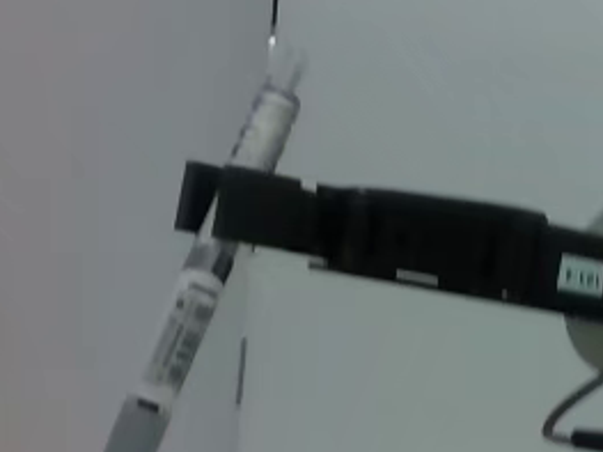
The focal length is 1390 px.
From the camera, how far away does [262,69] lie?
920 millimetres

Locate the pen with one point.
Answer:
(168, 404)

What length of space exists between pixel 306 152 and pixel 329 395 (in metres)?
0.159

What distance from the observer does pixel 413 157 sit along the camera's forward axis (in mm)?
887

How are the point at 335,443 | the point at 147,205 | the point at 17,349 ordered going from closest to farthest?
1. the point at 17,349
2. the point at 147,205
3. the point at 335,443

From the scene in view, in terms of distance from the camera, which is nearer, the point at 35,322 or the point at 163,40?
the point at 35,322

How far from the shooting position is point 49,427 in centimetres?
72.0

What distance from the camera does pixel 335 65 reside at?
91.0 cm

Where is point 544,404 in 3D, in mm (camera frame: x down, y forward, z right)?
(110, 845, 149)

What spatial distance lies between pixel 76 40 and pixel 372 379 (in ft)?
0.983

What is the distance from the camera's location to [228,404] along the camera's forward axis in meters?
0.913

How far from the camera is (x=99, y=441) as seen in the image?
76.6 cm

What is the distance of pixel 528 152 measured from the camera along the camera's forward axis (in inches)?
33.78

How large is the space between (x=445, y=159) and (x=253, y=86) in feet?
0.435

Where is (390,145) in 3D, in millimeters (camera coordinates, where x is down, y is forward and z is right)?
(-51, 893, 57)

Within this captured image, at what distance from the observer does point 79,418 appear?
745 mm

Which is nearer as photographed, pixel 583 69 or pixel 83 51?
pixel 83 51

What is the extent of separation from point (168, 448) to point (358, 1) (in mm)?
308
